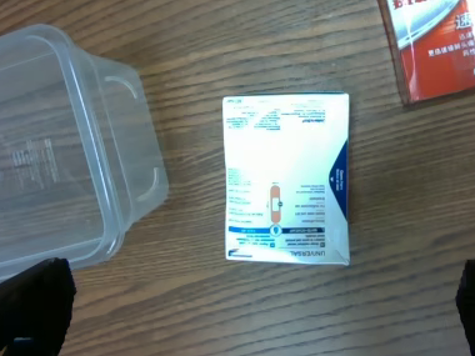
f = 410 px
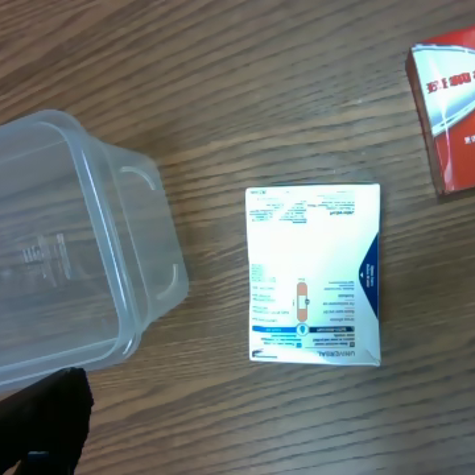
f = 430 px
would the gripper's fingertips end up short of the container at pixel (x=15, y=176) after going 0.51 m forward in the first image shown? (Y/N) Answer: N.
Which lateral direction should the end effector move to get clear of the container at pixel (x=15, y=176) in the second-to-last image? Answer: Right.
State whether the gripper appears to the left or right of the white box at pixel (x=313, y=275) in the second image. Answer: Left.
